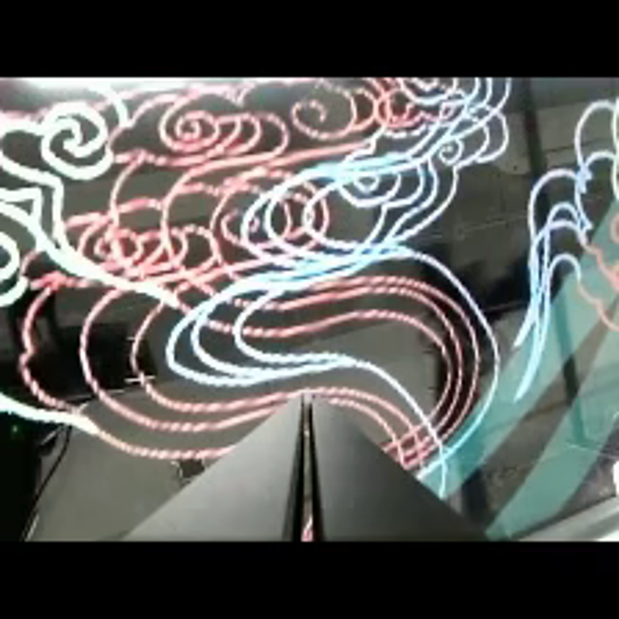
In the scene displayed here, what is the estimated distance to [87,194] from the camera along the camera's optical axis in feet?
1.09

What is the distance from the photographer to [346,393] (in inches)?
15.09

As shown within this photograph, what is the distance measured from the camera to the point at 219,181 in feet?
1.17

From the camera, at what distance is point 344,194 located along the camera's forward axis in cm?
38.1

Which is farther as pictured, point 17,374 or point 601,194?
point 601,194

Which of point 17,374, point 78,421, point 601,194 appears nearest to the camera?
point 78,421

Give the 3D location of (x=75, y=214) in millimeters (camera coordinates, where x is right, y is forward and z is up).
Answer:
(-106, 330, 53)

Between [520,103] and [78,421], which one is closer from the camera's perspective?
[78,421]

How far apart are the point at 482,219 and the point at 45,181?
10.06 inches

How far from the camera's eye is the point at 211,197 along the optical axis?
13.92 inches

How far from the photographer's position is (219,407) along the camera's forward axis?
0.36 metres

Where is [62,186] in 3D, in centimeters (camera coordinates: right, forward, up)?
(-11.2, 32.7, 6.6)

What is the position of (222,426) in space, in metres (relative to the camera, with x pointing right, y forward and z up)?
(-0.036, 0.358, -0.058)

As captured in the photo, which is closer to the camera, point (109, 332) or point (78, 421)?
point (78, 421)

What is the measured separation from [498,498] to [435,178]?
0.675ft

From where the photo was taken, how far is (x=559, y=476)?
1.442ft

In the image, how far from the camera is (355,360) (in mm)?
385

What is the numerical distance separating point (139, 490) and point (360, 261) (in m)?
0.18

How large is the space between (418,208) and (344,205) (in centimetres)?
4.9

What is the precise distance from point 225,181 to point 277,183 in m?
0.03

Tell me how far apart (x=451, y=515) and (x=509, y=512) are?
1.123ft

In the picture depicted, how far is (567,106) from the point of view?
43.5 cm

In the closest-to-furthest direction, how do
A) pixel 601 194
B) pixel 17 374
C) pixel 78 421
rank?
1. pixel 78 421
2. pixel 17 374
3. pixel 601 194
